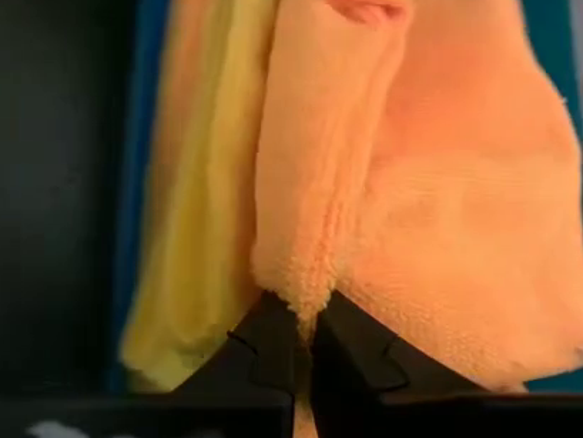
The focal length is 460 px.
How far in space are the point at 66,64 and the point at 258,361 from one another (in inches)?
5.75

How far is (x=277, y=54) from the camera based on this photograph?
115 mm

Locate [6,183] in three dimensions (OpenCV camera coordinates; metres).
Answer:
(-0.096, -0.012, 0.146)

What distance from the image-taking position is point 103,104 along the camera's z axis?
167 millimetres

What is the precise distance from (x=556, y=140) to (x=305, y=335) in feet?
0.428

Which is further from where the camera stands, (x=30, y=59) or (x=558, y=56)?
(x=558, y=56)

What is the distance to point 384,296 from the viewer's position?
0.121m

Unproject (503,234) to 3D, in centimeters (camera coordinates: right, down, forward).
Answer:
(6.8, 0.5, 15.4)

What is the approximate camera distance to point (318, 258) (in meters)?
0.096

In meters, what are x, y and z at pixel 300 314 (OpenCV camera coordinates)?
(0.001, 0.018, 0.087)

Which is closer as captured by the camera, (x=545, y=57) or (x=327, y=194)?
(x=327, y=194)

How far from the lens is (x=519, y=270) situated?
0.155 m

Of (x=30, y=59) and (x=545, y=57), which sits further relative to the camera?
(x=545, y=57)

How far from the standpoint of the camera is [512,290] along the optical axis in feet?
0.498

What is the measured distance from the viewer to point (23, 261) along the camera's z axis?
5.73 inches

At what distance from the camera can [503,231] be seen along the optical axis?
0.506 feet

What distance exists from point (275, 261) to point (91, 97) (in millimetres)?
112

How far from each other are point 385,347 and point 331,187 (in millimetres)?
41

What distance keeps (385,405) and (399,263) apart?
0.246 feet

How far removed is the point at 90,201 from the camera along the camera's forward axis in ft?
0.522

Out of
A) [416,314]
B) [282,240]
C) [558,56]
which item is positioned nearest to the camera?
[282,240]

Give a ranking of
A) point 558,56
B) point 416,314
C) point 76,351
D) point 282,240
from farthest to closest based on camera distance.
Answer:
point 558,56
point 76,351
point 416,314
point 282,240
